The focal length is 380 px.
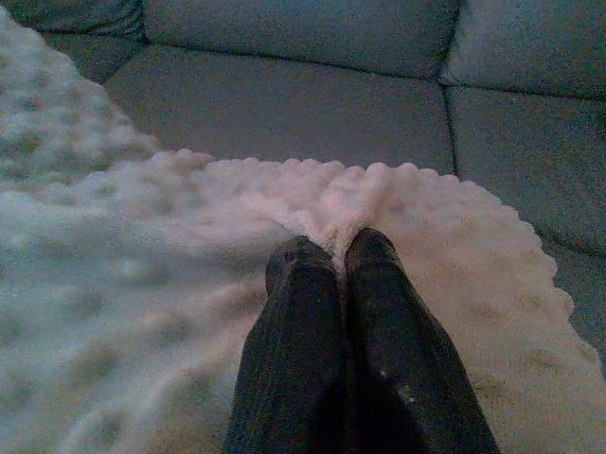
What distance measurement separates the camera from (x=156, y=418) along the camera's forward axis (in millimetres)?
76

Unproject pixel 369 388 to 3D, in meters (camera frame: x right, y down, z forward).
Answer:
(0.011, 0.026, 0.060)

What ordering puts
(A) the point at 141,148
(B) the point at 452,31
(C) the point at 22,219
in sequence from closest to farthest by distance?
(C) the point at 22,219 < (A) the point at 141,148 < (B) the point at 452,31

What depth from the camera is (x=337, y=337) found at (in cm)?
6.1

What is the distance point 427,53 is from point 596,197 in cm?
34.0

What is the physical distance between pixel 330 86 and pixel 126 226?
22.67 inches

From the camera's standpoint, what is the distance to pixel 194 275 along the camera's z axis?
0.101m

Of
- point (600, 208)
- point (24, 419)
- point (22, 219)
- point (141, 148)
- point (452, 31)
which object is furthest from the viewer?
point (452, 31)

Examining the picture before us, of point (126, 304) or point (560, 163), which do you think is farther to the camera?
point (560, 163)

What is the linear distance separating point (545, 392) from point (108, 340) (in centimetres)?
10.0

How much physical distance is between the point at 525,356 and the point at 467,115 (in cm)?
58.9

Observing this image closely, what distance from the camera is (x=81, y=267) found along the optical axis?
9.7cm

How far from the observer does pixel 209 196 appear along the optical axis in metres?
0.143

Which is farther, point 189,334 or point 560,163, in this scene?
point 560,163

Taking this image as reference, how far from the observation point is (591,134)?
22.86 inches

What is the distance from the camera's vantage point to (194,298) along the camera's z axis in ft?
0.321

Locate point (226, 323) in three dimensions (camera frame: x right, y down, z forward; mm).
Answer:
(-19, 25, 94)

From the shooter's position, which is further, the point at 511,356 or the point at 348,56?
the point at 348,56

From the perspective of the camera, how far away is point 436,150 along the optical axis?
21.45 inches

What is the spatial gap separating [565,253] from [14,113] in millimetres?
527

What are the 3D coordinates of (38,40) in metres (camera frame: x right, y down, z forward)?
(-0.141, -0.097, 0.203)

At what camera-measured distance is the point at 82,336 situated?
0.087 metres

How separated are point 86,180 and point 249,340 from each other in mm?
105
